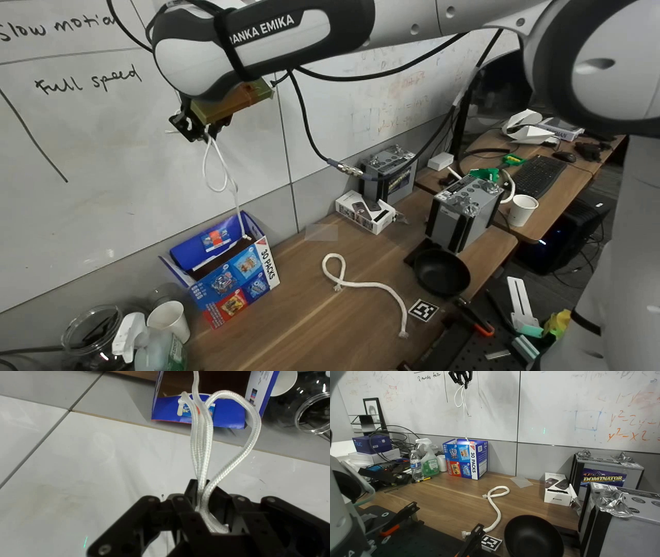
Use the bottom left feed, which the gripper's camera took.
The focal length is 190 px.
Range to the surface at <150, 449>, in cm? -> 43.1 centimetres
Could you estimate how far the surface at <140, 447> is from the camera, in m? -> 0.427 metres
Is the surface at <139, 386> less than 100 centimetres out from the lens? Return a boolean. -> True
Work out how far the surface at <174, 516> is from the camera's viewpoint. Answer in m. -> 0.111 metres
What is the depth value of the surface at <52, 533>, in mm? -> 265 millimetres
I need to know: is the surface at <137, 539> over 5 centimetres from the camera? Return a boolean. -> True
